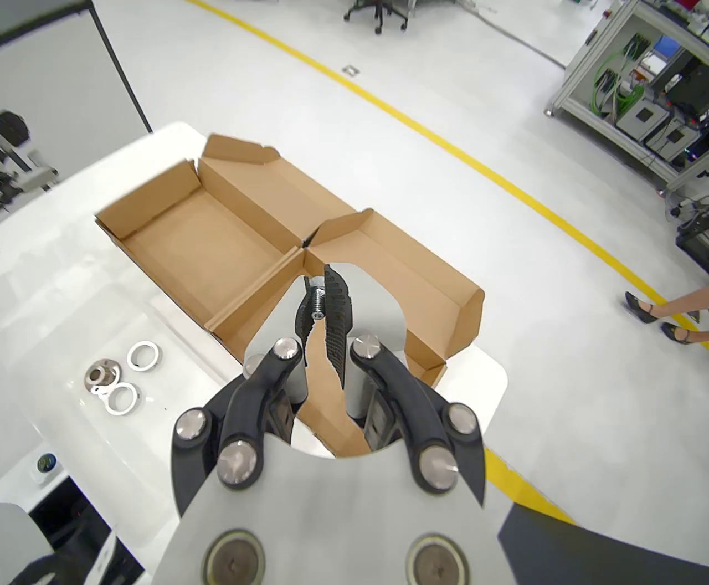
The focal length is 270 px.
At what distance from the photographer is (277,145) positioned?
168.6cm

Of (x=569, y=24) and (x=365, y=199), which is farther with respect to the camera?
(x=569, y=24)

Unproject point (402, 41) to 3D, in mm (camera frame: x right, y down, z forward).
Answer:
(590, -2328, 2439)

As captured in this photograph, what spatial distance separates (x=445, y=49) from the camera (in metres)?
2.48

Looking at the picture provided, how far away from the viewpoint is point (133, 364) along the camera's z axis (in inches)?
16.77

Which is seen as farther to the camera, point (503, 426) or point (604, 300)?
point (604, 300)

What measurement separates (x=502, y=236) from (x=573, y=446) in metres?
1.14

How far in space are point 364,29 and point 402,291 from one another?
3.13 m

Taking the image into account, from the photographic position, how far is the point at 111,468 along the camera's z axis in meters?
0.37

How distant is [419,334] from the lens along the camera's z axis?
448mm

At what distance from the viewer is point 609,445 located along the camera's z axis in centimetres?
116.1

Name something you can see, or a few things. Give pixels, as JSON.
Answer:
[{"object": "bolt", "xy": [315, 299]}]

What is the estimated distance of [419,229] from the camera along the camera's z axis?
5.052ft

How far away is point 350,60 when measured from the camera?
7.172ft

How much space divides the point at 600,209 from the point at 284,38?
2879mm

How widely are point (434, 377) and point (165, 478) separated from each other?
428mm

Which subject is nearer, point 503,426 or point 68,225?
point 68,225

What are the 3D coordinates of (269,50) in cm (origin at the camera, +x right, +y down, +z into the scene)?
(-59.4, -192.1, 211.3)
